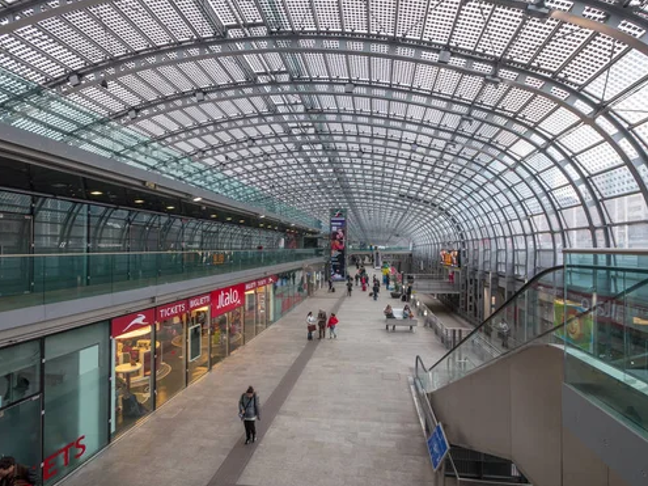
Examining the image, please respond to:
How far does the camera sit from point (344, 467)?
22.6ft

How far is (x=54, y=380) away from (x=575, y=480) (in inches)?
310

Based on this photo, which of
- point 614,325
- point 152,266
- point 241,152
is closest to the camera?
point 614,325

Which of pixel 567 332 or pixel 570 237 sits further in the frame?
pixel 570 237

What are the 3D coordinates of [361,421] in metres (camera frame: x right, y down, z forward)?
(0.92, 4.30, 8.77)

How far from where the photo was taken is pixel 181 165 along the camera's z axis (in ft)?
41.1

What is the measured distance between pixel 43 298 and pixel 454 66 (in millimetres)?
14721

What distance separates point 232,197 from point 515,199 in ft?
70.9

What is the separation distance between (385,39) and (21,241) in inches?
560

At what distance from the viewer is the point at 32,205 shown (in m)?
12.4

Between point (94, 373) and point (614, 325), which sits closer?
point (614, 325)

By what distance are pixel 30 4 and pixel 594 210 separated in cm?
2464

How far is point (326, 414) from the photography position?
9.10 metres

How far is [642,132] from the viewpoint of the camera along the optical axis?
13153mm

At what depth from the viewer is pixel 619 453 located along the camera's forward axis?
9.15ft

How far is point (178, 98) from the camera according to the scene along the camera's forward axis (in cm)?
2021

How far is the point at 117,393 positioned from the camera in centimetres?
818

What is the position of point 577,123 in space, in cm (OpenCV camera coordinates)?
(1084, -507, 1547)

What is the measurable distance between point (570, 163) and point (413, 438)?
16.6 metres

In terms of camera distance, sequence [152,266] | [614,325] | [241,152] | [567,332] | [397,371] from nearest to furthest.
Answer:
[614,325] < [567,332] < [152,266] < [397,371] < [241,152]

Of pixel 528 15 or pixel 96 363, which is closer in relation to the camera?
pixel 96 363

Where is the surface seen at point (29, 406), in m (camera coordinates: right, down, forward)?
(-4.78, 2.66, 6.06)

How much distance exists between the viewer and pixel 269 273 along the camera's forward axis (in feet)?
64.7
